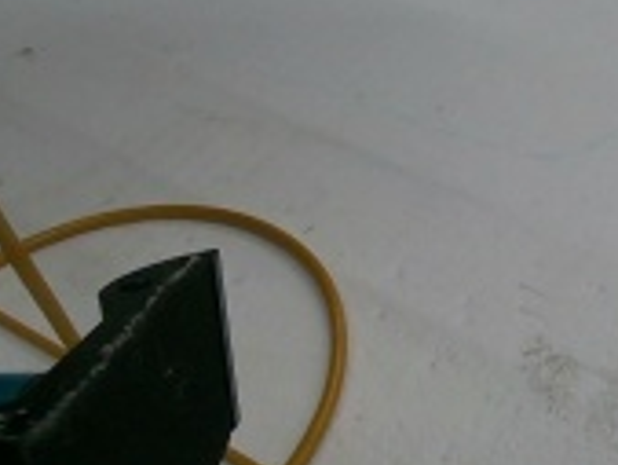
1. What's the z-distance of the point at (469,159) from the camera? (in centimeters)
31.5 cm
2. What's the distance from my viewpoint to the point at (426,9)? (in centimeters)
41.4 cm
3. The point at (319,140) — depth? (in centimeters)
34.3 cm
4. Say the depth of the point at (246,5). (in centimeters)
45.0 cm
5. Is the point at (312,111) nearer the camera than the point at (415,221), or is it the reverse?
The point at (415,221)
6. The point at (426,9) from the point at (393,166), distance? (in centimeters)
13.2 cm
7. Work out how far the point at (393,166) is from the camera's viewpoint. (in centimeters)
32.2 cm
